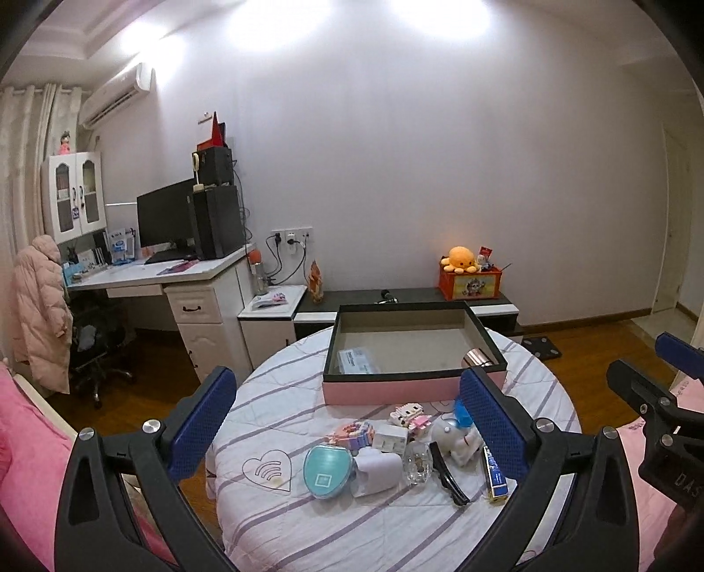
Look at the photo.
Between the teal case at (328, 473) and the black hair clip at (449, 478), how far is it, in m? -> It comes to 0.136 m.
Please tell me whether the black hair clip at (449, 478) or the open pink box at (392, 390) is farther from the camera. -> The open pink box is deeper.
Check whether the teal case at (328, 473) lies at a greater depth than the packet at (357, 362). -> no
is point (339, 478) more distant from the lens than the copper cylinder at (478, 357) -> no
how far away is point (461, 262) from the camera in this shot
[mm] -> Roughly 1324 mm.
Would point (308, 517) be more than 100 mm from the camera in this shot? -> yes
